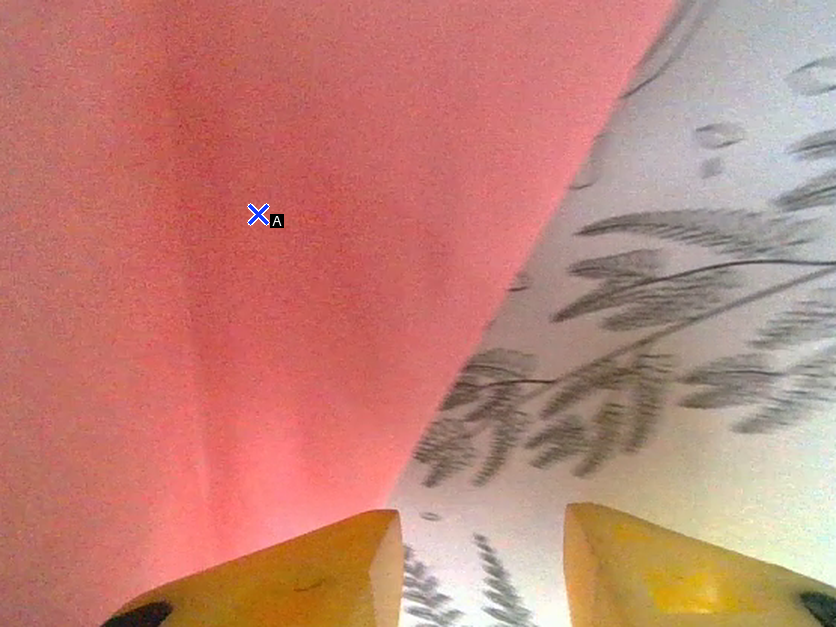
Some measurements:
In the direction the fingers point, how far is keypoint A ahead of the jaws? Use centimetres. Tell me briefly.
Close to 3.2 centimetres.
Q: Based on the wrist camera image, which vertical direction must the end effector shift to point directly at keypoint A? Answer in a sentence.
Shift up.
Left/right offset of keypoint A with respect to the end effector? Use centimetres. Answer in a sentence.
My estimate is 4.0 centimetres left.
